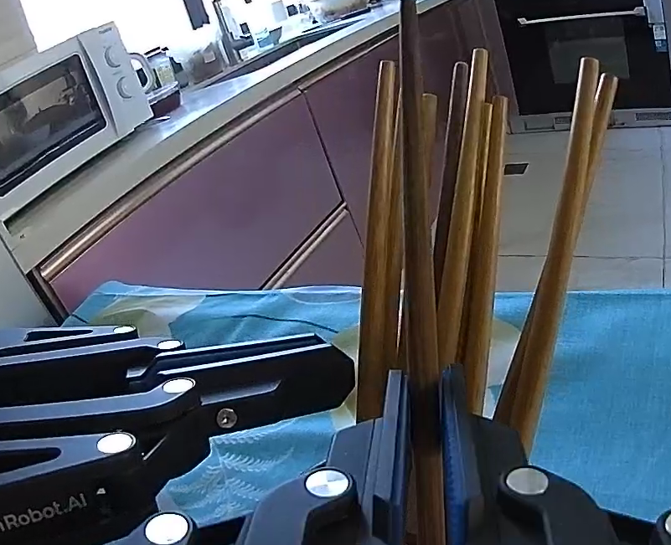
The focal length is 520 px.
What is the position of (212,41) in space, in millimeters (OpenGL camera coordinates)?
(-413, 722, -1489)

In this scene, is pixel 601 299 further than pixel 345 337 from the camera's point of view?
No

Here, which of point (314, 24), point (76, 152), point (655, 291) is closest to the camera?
point (655, 291)

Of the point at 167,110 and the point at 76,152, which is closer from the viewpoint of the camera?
the point at 76,152

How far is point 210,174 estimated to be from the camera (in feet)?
3.072

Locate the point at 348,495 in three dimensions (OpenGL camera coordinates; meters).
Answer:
(0.001, -0.036, -0.077)

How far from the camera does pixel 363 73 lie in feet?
4.472

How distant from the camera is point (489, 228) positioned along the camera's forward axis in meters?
0.137

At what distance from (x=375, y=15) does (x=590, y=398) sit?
160.5 centimetres

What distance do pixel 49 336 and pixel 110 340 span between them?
0.025 metres

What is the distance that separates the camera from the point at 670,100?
183.1cm

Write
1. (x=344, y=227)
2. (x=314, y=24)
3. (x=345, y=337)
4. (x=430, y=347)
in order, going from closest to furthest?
(x=430, y=347), (x=345, y=337), (x=344, y=227), (x=314, y=24)

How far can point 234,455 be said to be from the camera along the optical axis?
1.011 ft

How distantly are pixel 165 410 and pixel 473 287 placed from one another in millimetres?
86

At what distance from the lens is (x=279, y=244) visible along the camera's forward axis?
1106 mm

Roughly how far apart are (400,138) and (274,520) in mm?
99

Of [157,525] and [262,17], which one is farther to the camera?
[262,17]

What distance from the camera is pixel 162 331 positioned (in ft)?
1.467

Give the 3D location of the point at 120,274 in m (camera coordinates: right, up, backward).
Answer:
(-0.349, -0.004, -0.781)

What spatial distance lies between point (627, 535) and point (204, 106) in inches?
41.59

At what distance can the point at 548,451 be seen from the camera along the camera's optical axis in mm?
230

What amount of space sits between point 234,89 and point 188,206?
0.335 meters

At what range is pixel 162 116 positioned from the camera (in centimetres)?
112.9
